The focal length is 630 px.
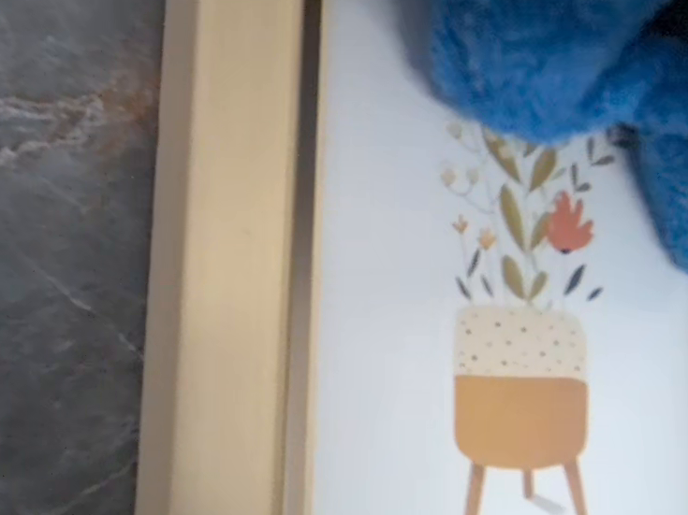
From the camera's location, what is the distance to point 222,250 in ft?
0.302

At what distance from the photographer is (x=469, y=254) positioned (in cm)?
13.1

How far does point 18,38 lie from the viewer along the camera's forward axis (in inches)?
3.78

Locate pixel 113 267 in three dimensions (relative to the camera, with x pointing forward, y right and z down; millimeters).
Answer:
(99, -38, 1)

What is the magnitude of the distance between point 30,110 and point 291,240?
4.7cm

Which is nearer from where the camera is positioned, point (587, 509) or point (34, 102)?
point (34, 102)

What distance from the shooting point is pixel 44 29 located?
0.098m

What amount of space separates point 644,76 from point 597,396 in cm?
6.0

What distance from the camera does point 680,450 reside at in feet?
0.497

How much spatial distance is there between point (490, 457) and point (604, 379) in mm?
31

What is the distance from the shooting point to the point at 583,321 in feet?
0.468

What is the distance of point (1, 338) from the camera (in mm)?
89

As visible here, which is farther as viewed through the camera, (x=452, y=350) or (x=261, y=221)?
(x=452, y=350)

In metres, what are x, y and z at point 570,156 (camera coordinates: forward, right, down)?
(0.144, 0.043, -0.018)

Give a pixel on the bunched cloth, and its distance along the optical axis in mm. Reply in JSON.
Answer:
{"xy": [651, 52], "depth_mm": 114}

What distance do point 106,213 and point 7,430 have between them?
3.7 cm

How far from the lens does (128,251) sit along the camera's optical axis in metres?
0.100
